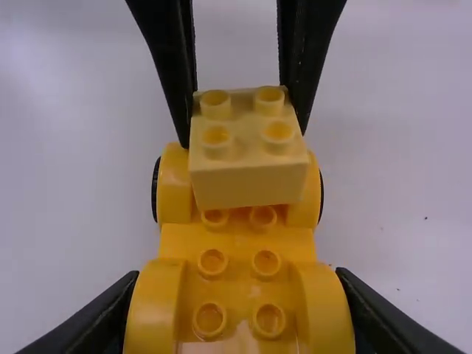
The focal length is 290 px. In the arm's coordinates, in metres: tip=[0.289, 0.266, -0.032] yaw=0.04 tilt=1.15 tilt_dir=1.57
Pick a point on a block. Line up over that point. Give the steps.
Block: pixel (249, 160)
Spot straight below the gripper: (239, 286)
Gap right in the picture ≈ 0.001 m
Gap up in the picture ≈ 0.022 m
Picture right, in the arm's axes = (cos(yaw), sin(yaw)) = (cos(0.04), sin(0.04)) = (0.999, 0.040)
Picture up, in the arm's axes = (-sin(yaw), cos(yaw)) = (-0.040, 0.999)
Move = gap right · picture right + gap up · picture up = 0.001 · (0.999, 0.040) + 0.022 · (-0.040, 0.999) = (0.000, 0.022) m
Goal = tip + move = (0.289, 0.266) + (0.000, 0.022) = (0.289, 0.288) m
Length of the move = √(0.000² + 0.022²) = 0.022 m
Lined up before the move (within 0.02 m)? 0.022 ≥ 0.02, so no
